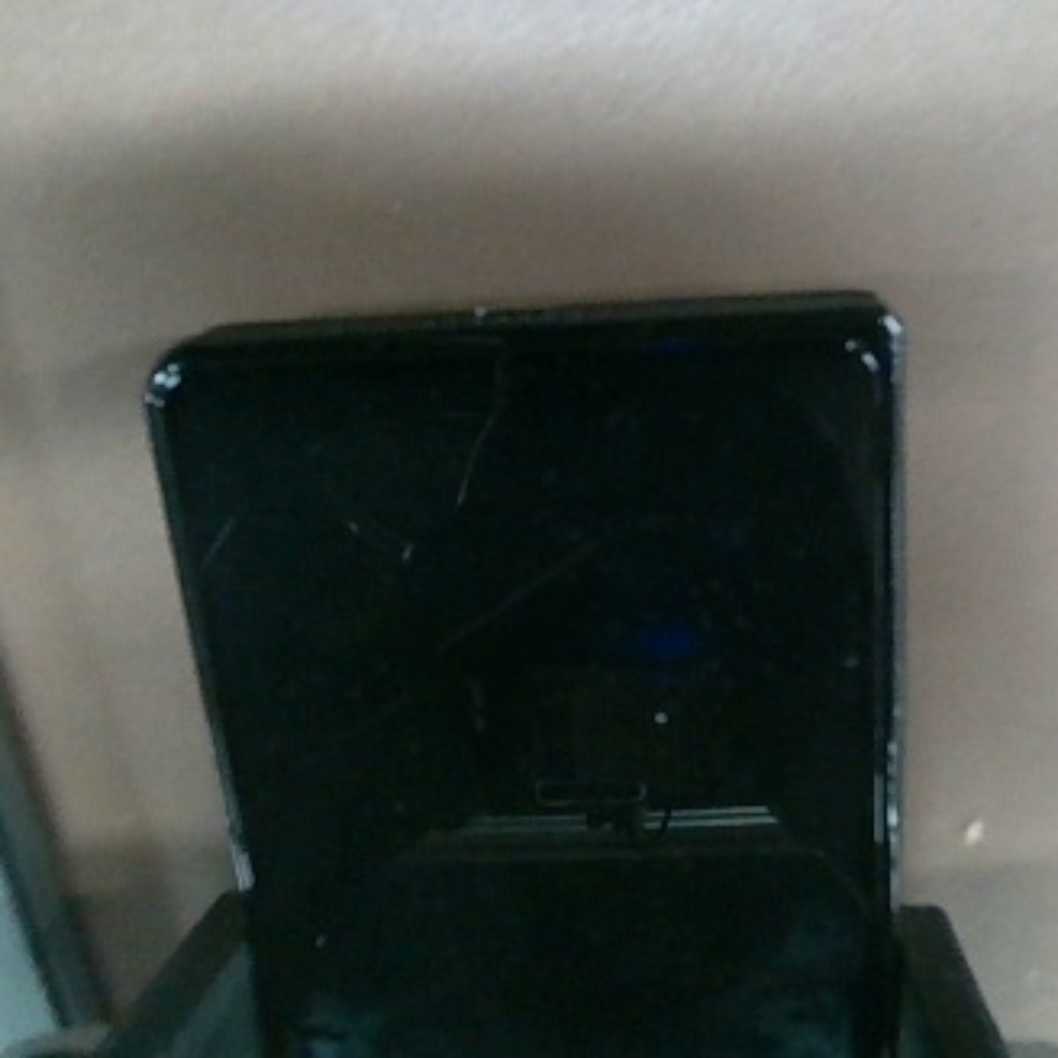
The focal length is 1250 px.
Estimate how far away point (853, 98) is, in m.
0.124
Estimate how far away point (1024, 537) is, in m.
0.139
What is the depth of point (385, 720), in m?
0.124
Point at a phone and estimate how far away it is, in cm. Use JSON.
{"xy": [543, 578], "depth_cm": 11.9}
